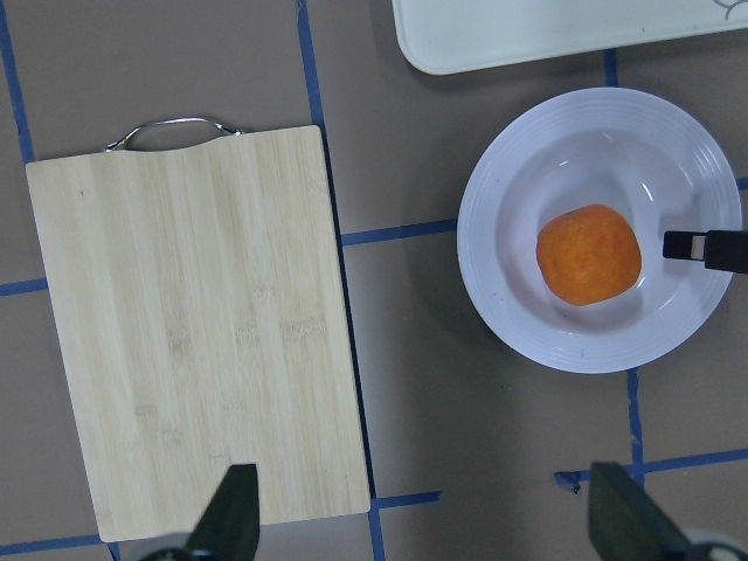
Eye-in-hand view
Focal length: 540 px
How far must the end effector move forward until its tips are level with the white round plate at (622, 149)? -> ~0.286 metres
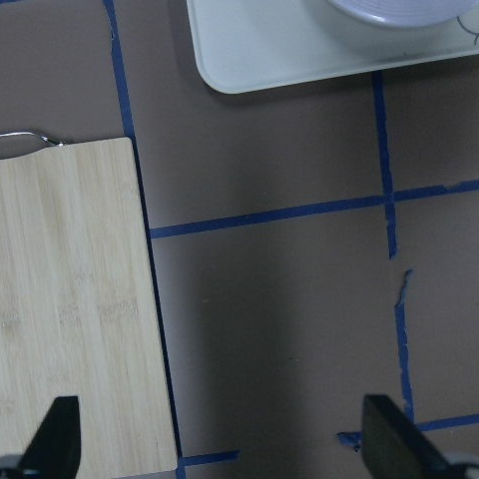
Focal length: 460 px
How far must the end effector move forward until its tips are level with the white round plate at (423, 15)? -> ~0.281 metres
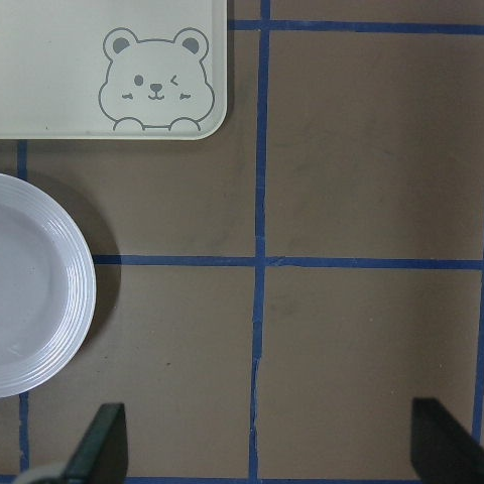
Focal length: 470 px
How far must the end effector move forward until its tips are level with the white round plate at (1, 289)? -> ~0.321 metres
